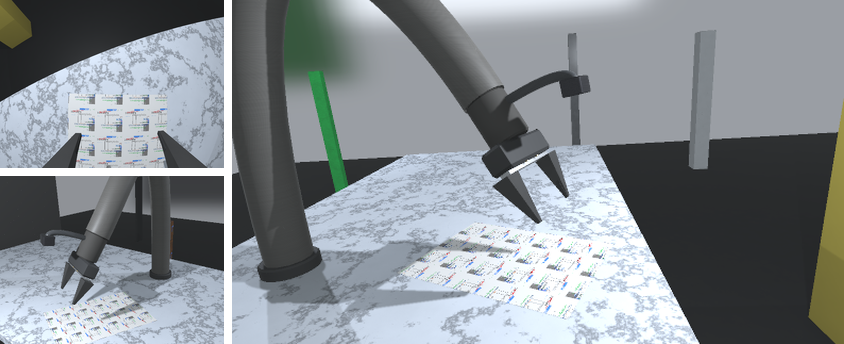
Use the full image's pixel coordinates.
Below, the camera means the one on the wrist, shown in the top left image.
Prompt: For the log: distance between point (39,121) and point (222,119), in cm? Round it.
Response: 46 cm

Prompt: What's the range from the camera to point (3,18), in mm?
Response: 686 mm

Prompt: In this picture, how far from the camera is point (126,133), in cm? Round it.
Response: 24 cm

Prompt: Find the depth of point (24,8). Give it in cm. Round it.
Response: 118 cm

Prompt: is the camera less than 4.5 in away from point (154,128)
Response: No

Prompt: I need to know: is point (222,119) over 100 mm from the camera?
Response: Yes

